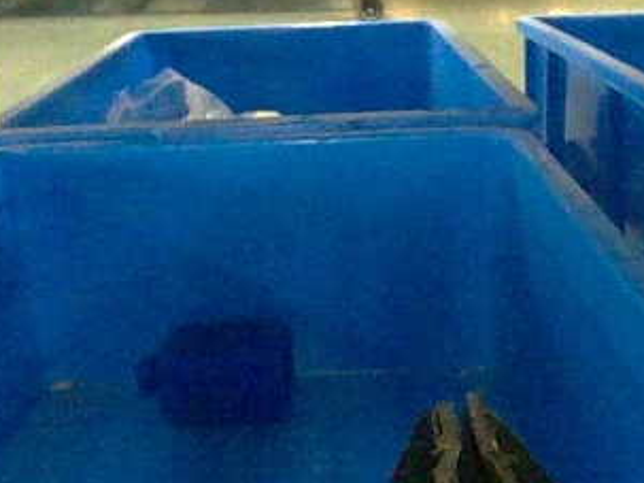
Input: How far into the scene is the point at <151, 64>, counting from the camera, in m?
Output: 0.955 m
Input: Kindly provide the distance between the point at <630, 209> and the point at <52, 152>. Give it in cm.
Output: 41.4 cm
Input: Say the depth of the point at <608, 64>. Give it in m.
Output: 0.654 m
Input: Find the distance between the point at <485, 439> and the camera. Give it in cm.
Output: 9.1 cm
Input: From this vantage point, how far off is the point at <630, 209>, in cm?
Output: 64.0 cm
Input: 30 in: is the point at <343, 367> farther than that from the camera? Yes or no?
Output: no
